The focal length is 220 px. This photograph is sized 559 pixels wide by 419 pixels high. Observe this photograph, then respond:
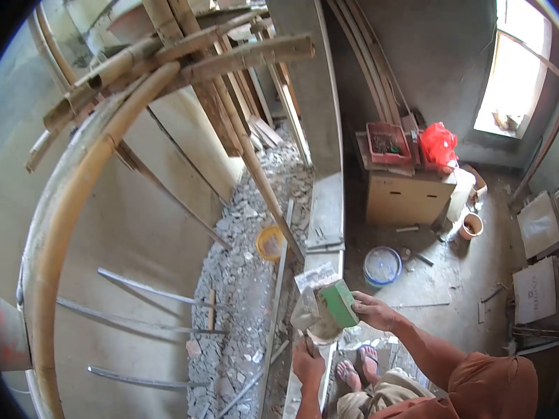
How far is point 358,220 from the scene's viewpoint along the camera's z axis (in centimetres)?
198.3

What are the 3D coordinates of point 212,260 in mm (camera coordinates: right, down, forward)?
(-694, 517, 2105)

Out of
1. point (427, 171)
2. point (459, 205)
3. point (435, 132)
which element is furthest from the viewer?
point (459, 205)

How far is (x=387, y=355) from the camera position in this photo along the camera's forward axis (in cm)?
94.1

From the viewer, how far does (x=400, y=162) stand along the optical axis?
1309 mm

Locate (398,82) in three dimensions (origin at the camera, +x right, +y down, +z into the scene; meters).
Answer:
(0.912, -1.003, 1.276)

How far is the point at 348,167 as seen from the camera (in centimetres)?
204.4

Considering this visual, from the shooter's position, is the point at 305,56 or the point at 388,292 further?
the point at 388,292

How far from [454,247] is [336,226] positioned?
1.483 meters

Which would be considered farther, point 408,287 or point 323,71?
point 408,287

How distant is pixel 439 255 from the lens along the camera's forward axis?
5.087 feet

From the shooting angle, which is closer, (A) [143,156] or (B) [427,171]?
(B) [427,171]

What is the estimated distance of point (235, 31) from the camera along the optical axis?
6.940 feet

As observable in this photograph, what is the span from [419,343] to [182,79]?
3.240 ft

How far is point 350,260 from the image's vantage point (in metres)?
1.852

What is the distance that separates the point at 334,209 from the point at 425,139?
35.98 inches

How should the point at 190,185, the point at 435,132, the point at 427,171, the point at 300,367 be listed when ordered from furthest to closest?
1. the point at 190,185
2. the point at 427,171
3. the point at 435,132
4. the point at 300,367

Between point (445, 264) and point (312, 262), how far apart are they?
146.7cm

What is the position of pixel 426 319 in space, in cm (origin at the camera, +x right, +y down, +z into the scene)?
(126.7, 94.8, 135.9)

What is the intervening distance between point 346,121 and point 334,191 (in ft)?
3.355

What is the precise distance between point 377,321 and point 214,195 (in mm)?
2157

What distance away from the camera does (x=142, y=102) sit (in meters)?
0.418

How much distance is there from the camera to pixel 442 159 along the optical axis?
1130 mm
